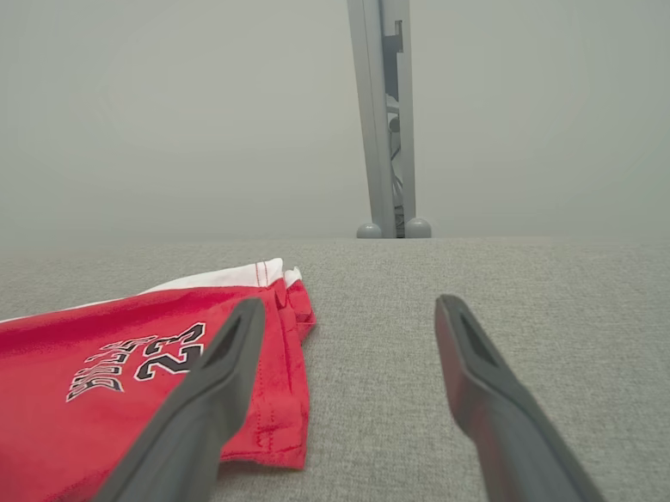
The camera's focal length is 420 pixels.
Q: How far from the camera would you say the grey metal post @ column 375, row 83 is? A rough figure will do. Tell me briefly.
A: It's 0.56 m away.
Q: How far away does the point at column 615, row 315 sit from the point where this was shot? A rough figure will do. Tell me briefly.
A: The point at column 615, row 315 sits about 0.23 m away.
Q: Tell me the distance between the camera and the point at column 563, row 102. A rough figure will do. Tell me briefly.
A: I'd say 0.52 m.
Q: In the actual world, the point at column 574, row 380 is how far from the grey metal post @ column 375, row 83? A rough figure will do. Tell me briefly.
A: Straight line: 0.47 m.
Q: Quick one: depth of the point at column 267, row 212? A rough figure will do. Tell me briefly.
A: 0.68 m, roughly.
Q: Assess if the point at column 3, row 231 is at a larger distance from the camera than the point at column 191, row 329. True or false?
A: true
